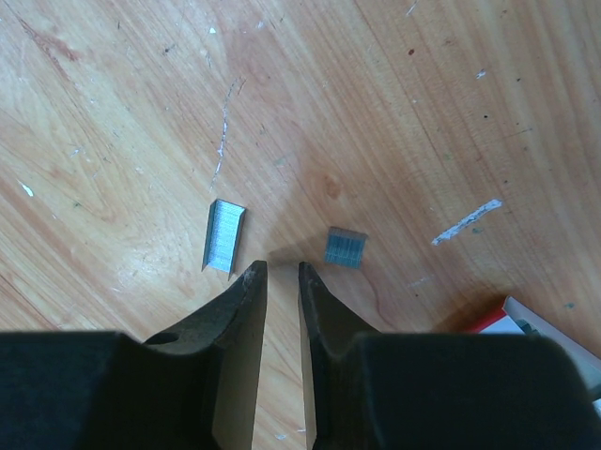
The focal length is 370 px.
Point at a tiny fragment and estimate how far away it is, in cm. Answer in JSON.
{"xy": [345, 246], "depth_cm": 14.0}
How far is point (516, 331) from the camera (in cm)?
12.5
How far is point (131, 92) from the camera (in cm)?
13.1
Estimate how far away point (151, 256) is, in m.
0.169
